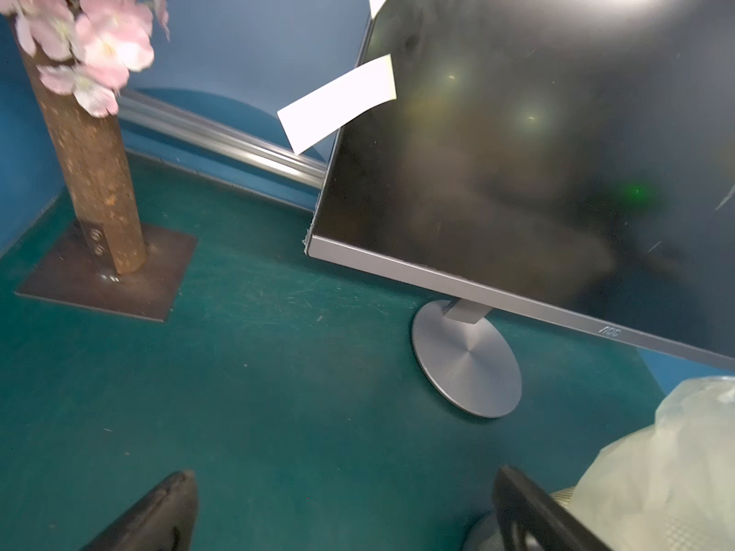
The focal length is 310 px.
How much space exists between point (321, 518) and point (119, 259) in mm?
337

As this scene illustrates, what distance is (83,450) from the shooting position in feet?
0.787

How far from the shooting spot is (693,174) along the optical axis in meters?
0.237

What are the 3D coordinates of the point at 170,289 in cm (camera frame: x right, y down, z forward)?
(-24.0, 1.7, 35.9)

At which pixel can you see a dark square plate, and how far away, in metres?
[69, 282], 0.318 metres

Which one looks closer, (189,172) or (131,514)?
(131,514)

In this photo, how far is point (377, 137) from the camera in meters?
0.195

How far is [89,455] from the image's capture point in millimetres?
239

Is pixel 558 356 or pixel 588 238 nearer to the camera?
pixel 588 238

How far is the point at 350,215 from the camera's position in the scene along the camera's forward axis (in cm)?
21.9

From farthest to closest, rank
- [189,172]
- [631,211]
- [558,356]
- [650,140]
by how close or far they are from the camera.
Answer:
[558,356], [189,172], [631,211], [650,140]

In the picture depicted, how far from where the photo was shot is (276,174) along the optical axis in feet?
1.752

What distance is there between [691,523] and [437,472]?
9.17 inches

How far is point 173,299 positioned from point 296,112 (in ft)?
0.958

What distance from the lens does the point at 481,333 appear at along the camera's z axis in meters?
0.519

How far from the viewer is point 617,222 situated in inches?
9.83

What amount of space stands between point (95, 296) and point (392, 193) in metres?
0.341

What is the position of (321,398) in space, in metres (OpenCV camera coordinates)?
(-0.055, 0.137, 0.352)
